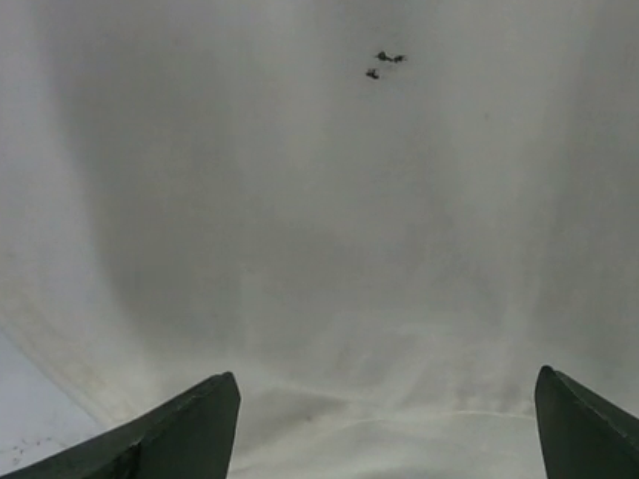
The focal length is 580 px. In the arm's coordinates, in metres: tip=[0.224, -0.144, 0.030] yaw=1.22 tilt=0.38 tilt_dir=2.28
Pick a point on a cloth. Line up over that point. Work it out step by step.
Cloth: at (189, 171)
Where the gripper would land: (367, 335)
Gap right in the picture ≈ -0.042 m
Gap up in the picture ≈ 0.053 m
Picture right, in the arm's axes = (cos(yaw), sin(yaw)) = (cos(1.22), sin(1.22)) = (0.344, 0.939)
Picture up, in the arm's axes = (-sin(yaw), cos(yaw)) = (-0.939, 0.344)
Move = gap right · picture right + gap up · picture up = -0.042 · (0.344, 0.939) + 0.053 · (-0.939, 0.344) = (-0.064, -0.021) m
New position = tip + move = (0.224, -0.144) + (-0.064, -0.021) = (0.160, -0.165) m
Length of the move = √((-0.064)² + (-0.021)²) = 0.067 m
Lined up before moving (within 0.02 m)? 0.067 ≥ 0.02, so no
